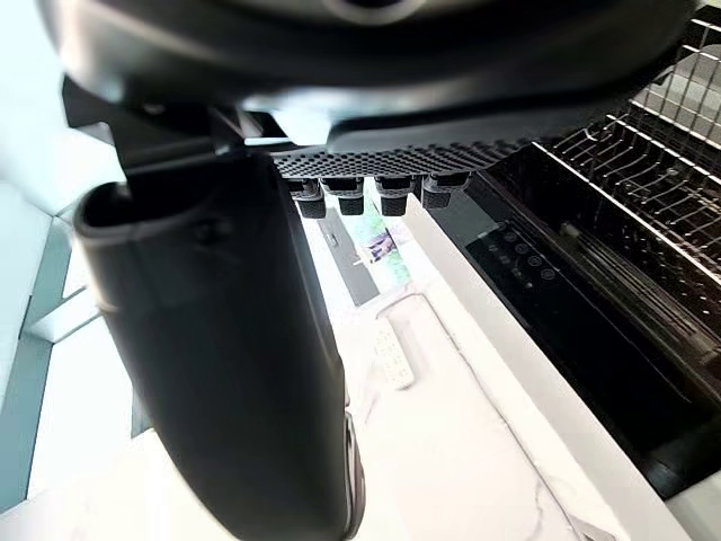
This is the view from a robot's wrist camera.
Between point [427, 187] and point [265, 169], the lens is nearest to point [265, 169].
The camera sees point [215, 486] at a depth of 6.3 cm.
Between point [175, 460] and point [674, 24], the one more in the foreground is point [674, 24].
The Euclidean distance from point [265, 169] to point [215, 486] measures 5.7 cm.
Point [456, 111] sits 4.9 cm from the camera.
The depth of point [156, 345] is 5.0 cm.
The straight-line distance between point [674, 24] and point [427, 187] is 9.8 cm.
